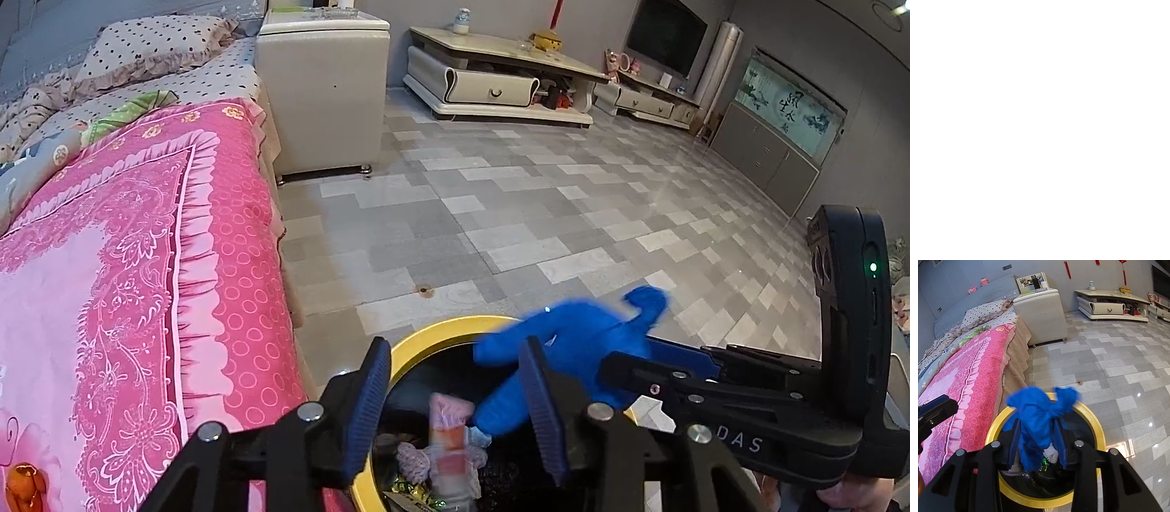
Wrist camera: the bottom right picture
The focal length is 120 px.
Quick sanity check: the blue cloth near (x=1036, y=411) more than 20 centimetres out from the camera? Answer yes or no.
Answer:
no
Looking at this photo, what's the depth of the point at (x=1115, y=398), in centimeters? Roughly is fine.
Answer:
approximately 73 centimetres
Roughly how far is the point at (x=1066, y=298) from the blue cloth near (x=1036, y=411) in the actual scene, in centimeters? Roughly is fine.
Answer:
approximately 241 centimetres
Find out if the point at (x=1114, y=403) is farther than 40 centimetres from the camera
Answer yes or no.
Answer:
yes
